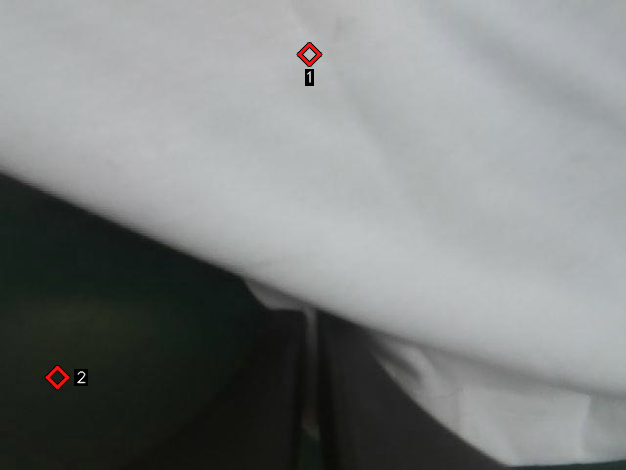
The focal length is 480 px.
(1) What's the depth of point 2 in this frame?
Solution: Roughly 0.103 metres
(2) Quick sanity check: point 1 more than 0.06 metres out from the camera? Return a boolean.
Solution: True
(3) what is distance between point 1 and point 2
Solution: Roughly 0.085 metres
